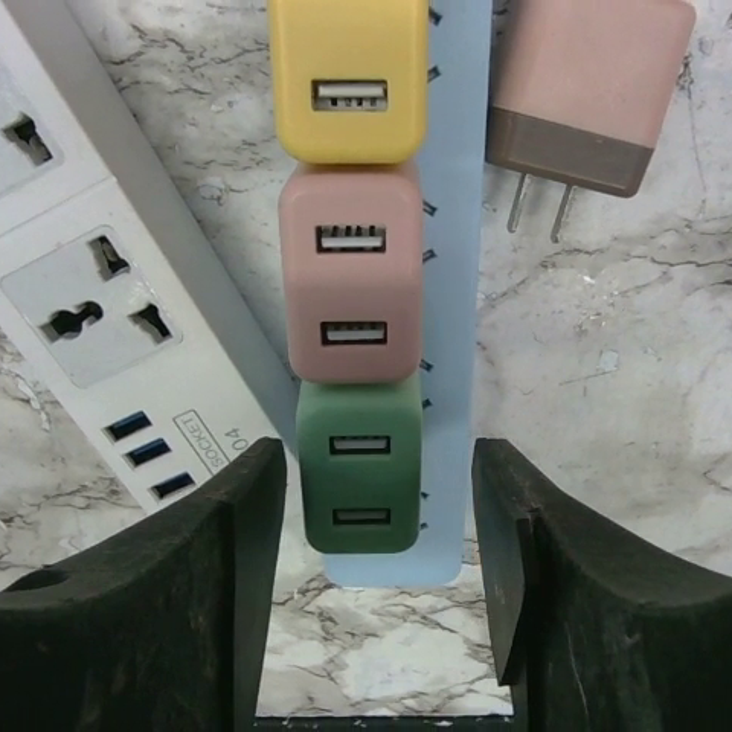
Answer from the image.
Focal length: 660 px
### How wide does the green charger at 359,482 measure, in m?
Approximately 0.025 meters.

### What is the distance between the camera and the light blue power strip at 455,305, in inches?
The camera is 6.7 inches from the light blue power strip at 455,305.

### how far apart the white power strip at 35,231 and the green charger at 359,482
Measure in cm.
I get 9.9 centimeters.

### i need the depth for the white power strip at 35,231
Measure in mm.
Close to 157 millimeters.

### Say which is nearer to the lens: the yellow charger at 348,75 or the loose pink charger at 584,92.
The yellow charger is closer to the camera.

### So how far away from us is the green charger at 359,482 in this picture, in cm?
The camera is 13.9 centimeters from the green charger at 359,482.

